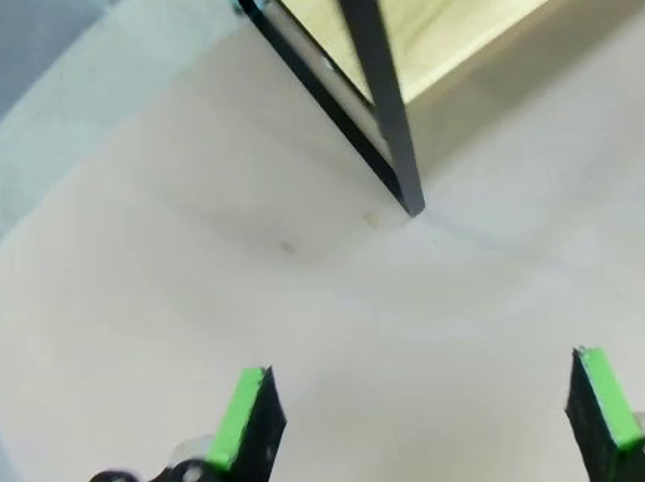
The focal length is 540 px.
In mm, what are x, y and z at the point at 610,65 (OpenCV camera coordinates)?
(200, -123, 324)

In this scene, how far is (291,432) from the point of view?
0.341m

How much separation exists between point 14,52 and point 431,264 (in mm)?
1963

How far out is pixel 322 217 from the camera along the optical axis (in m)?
0.356

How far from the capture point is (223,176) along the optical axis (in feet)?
1.241

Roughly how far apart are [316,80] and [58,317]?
275 millimetres

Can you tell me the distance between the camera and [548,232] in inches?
12.61

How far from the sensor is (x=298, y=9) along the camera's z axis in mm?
201

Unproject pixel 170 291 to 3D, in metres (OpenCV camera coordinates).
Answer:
(-0.110, 0.036, 0.375)

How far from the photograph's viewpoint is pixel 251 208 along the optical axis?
36.9 centimetres

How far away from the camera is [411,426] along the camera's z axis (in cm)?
32.4

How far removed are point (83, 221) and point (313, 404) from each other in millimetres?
230

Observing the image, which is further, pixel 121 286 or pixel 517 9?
pixel 121 286

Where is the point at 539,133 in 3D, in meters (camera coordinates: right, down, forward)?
(0.143, -0.071, 0.330)

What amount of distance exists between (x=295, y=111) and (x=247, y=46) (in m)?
0.072

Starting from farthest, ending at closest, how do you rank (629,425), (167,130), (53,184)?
1. (53,184)
2. (167,130)
3. (629,425)

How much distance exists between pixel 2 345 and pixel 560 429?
443 mm

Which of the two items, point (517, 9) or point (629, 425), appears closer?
point (629, 425)

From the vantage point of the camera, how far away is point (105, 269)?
1.283 feet

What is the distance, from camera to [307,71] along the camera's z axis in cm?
37.3

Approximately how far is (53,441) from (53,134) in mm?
1462

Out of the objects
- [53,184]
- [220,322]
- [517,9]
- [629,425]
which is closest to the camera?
[629,425]
